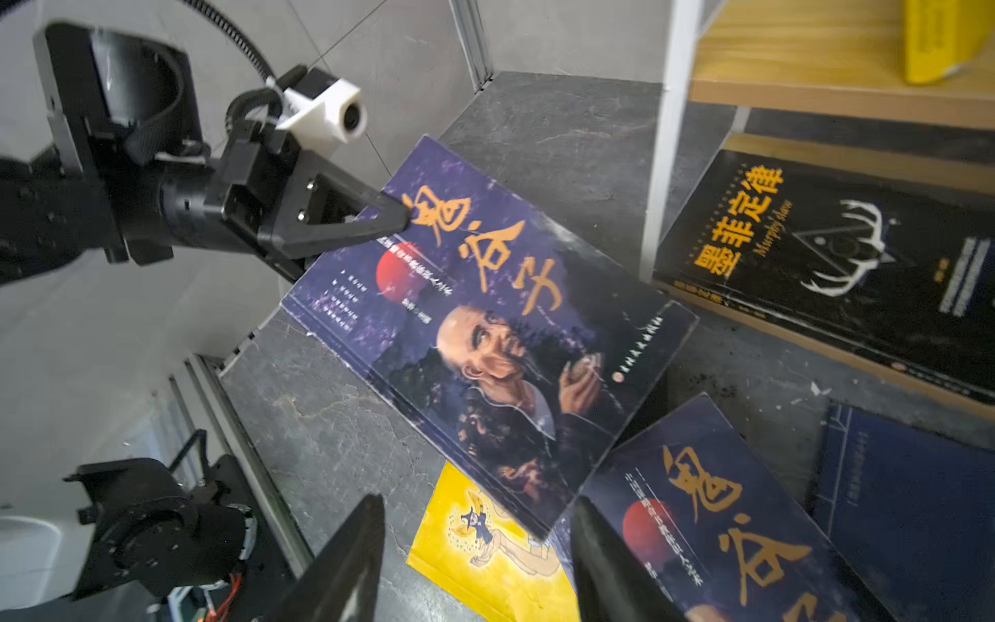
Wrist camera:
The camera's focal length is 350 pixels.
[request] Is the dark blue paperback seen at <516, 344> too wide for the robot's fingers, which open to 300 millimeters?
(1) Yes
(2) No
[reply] 2
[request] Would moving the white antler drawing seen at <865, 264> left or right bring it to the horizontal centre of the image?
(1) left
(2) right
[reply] 1
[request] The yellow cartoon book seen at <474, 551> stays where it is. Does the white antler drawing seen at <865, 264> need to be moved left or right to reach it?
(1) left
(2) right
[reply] 1
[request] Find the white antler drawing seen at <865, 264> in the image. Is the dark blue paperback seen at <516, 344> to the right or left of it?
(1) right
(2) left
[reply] 2
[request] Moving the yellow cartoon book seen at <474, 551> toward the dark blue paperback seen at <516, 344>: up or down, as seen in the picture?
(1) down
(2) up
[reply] 2
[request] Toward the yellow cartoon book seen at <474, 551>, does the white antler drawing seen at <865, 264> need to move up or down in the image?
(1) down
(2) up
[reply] 1
